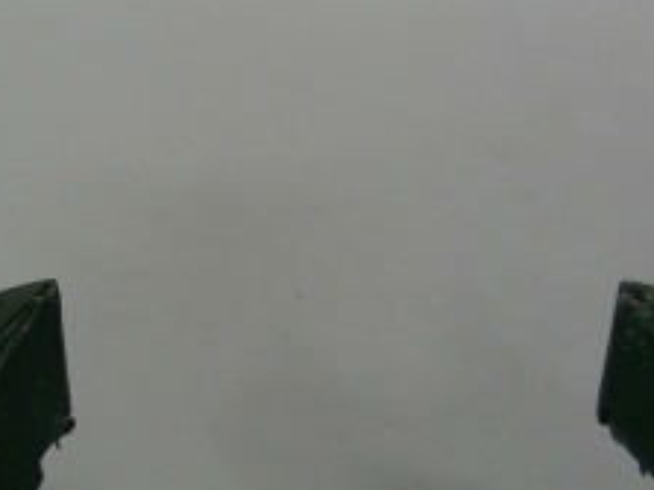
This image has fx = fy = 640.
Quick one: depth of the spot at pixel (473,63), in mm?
Approx. 231 mm.

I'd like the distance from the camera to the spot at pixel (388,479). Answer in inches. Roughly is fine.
Approx. 6 in.

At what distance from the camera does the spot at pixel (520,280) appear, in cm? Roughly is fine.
Approx. 18 cm.

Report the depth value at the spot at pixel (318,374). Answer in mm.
Approx. 158 mm.

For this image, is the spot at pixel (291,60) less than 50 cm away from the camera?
Yes.

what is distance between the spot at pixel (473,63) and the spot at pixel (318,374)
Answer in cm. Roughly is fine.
Approx. 13 cm.

